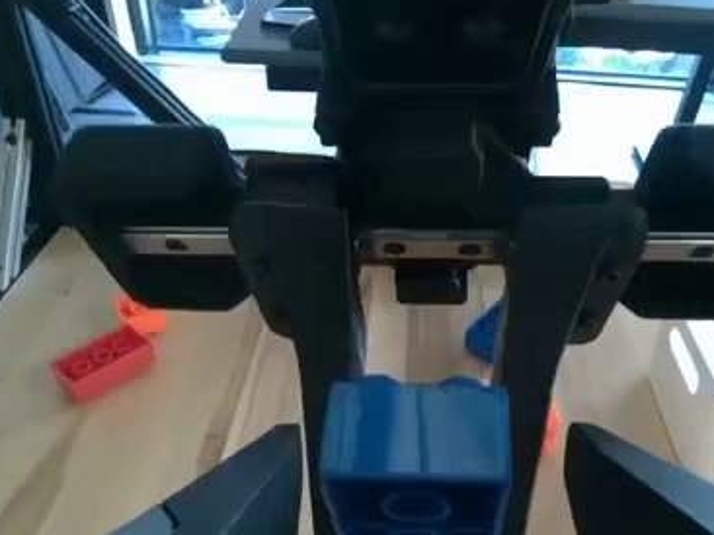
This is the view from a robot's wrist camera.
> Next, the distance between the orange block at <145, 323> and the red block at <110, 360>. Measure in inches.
about 1.9 inches
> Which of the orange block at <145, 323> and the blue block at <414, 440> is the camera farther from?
the orange block
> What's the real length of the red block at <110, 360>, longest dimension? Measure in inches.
about 2.5 inches
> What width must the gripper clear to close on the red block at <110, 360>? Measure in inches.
about 1.4 inches
